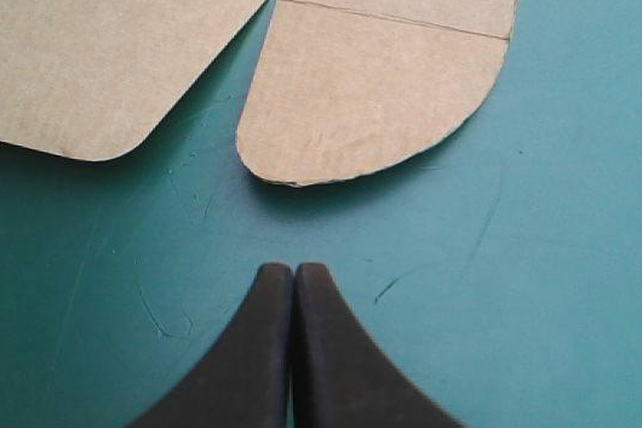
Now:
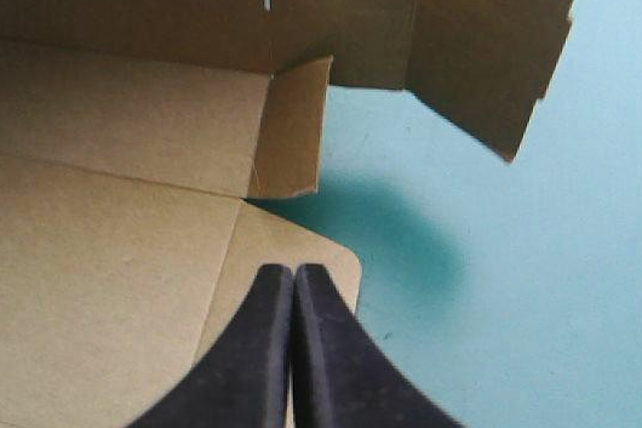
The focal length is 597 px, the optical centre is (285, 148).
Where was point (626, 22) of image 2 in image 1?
out of view
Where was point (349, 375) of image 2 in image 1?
on the gripper
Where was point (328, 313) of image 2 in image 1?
on the gripper
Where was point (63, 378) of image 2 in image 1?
out of view
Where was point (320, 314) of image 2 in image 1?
on the gripper
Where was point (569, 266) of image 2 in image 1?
out of view
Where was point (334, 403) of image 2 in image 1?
on the gripper
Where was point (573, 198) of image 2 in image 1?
out of view
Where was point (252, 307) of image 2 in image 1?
on the gripper
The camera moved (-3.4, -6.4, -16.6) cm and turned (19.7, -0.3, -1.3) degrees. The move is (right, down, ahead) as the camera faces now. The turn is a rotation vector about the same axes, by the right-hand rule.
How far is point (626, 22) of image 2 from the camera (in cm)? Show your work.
Same point in image 1: out of view, so can't triangulate
Depth by eye ≈ 48.9 cm
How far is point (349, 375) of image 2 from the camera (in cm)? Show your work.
Same point in image 1: it moves with the camera, so can't triangulate
Depth by eye ≈ 7.9 cm
